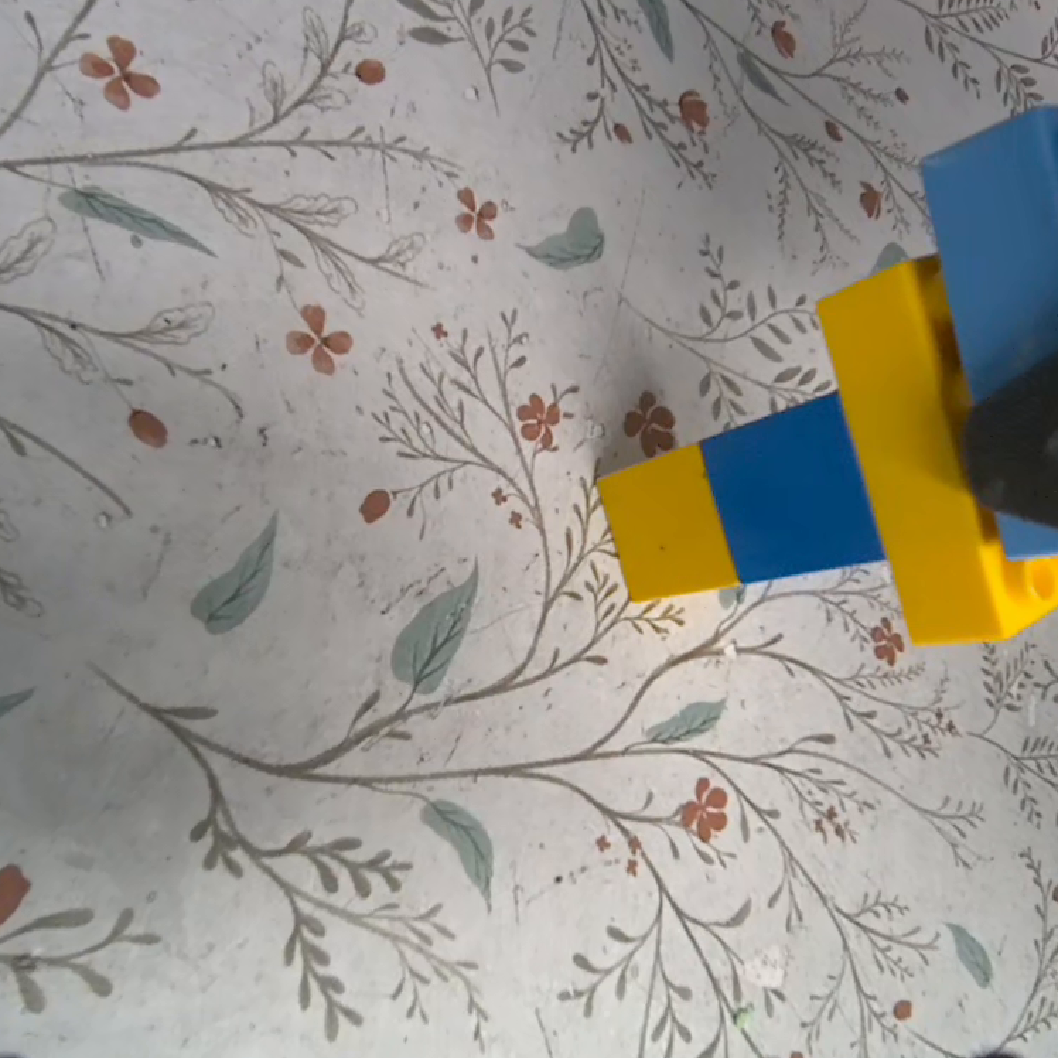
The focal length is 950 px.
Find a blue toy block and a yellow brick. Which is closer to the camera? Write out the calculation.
Blue toy block: at (784, 473), depth ≈ 18.5 cm
Yellow brick: at (972, 596), depth ≈ 15.7 cm
Comparison: 15.7 < 18.5
Closer: yellow brick
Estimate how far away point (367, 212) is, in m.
0.22
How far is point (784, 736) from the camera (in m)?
0.27
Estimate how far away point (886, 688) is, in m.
0.29
